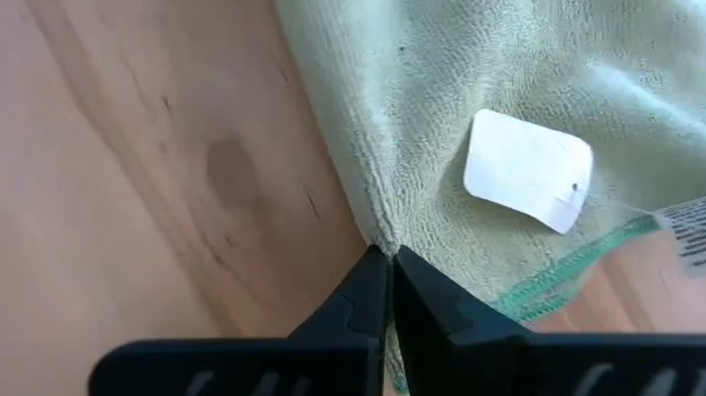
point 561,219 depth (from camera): 131 mm
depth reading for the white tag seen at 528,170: 129 mm
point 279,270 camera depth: 125 mm
